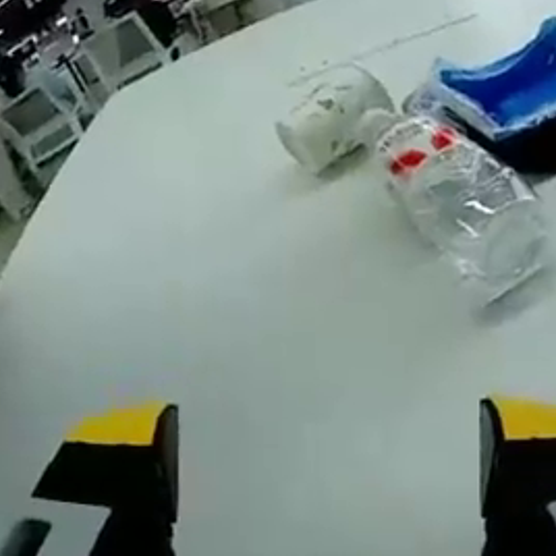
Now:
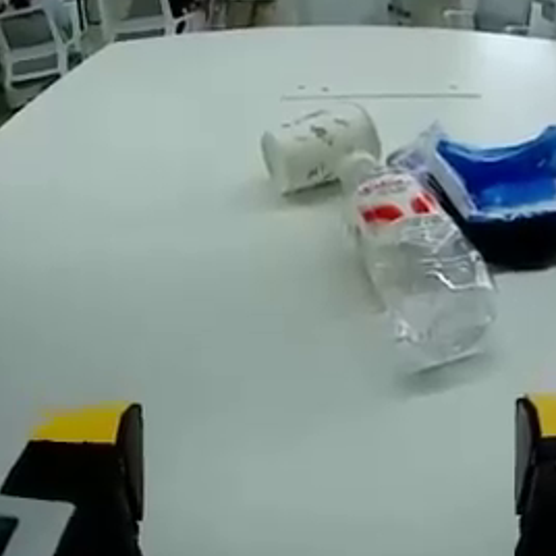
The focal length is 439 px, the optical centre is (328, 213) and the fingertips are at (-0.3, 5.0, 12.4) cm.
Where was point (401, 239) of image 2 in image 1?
[431, 180]
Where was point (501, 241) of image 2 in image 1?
[532, 149]
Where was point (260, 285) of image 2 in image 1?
[316, 268]
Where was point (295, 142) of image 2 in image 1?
[307, 121]
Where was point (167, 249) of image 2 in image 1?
[221, 264]
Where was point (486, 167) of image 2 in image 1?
[495, 81]
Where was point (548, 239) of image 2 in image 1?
out of view
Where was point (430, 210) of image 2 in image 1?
[452, 142]
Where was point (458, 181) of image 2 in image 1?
[472, 104]
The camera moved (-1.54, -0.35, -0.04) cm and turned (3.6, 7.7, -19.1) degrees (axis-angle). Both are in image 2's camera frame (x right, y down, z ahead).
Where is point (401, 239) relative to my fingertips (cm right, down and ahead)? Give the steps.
Same point in image 1: (431, 180)
Lens distortion: small
With the camera's turn undone = (431, 180) rotated by (-3.6, -7.7, 19.1) degrees = (372, 233)
Disparity in x = 372 - 401 = -29 px
Pixels from centre = 372 - 328 = 44 px
Depth = (focal length · move right - pixels from centre · move ahead) / disparity = (439 · (-1.54) - 44 · (-0.04)) / (-29) = (-676.06 - (-1.76)) / (-29) = -674.3 / (-29) = 23.3 cm
Right of the camera = (x - centre x) · depth / focal length = (401 - 328) · 23.3 / 439 = 3.9 cm
Down from the camera = (y - centre y) · depth / focal length = (239 - 213) · 23.3 / 439 = 1.4 cm
From the fingertips = (right, down, depth) - fingertips = (3.9, 1.4, 23.3) - (-0.3, 5.0, 12.4) = (4.2, -3.6, 10.9) cm
Between the fingers? no
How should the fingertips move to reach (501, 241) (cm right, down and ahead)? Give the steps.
Same point in image 1: (532, 149)
Lens distortion: too large to triangulate
Estimated depth ≈ 29.3 cm
Right of the camera ≈ 12.2 cm
Down from the camera ≈ 2.0 cm
From the fingertips = (right, down, depth) - fingertips = (12.2, 2.0, 29.3) - (-0.3, 5.0, 12.4) = (12.5, -3.0, 16.9) cm
Between the fingers? no
